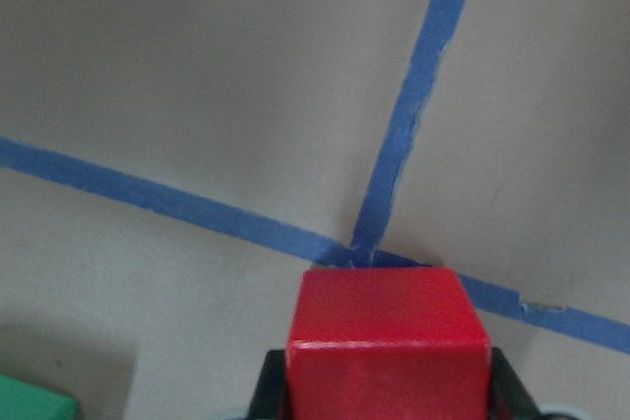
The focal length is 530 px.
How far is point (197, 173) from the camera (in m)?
0.172
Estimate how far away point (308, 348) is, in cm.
12.9
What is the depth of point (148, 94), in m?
0.167
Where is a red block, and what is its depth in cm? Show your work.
Location: (390, 345)
Edges: (287, 363), (489, 363)
Apparent size = 489 - 287 = 202 px
Physical size: about 4.9 cm
Distance from the camera = focal length * physical size / apparent size = 530 * 4.9 / 202 = 12.9 cm
